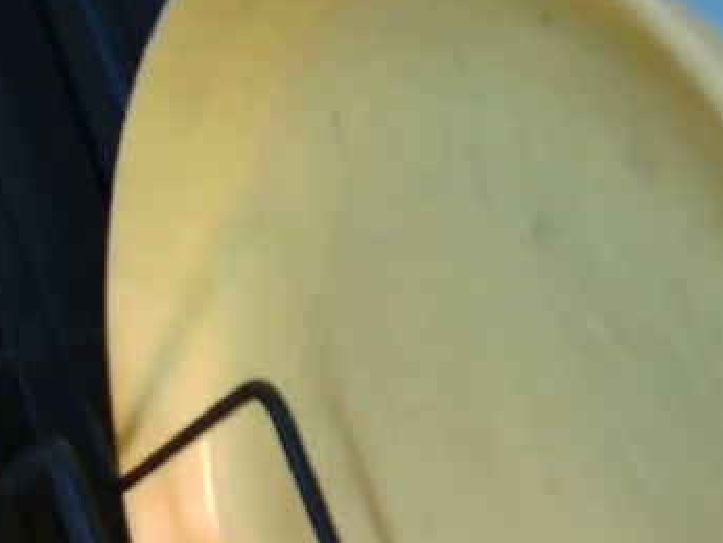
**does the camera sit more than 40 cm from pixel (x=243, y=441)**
no

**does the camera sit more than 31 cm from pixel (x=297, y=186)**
no

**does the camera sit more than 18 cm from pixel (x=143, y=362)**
yes

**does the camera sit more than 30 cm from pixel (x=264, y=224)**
no

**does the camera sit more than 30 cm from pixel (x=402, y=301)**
no

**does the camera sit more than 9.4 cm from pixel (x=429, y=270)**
yes

